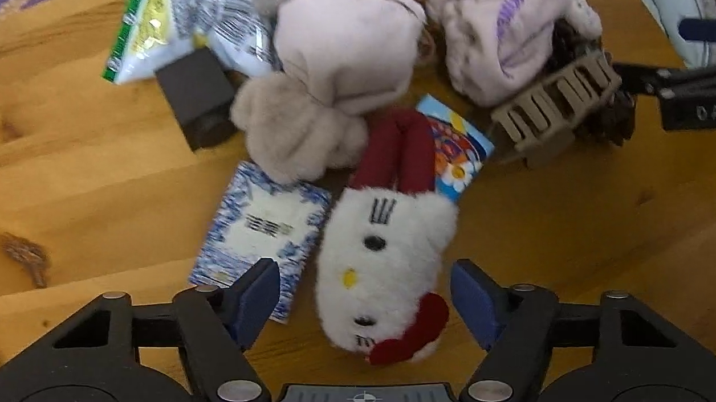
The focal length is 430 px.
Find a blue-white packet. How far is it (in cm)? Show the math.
Pixel: (264, 232)
Endpoints: (213, 218), (310, 259)
Size in the image = sqrt((310 - 213)^2 + (259 - 218)^2) = 105 px
Real size: about 5.3 cm
Distance = focal length * real size / size in the image = 430 * 5.3 / 105 = 21.7 cm
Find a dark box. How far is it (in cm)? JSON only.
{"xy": [196, 95], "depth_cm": 20.6}
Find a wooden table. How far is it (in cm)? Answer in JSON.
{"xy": [53, 158], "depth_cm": 22.3}
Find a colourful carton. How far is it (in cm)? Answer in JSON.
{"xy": [452, 147], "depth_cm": 22.3}
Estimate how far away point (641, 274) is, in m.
0.241
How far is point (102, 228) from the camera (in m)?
0.214
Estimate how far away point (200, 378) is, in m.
0.065
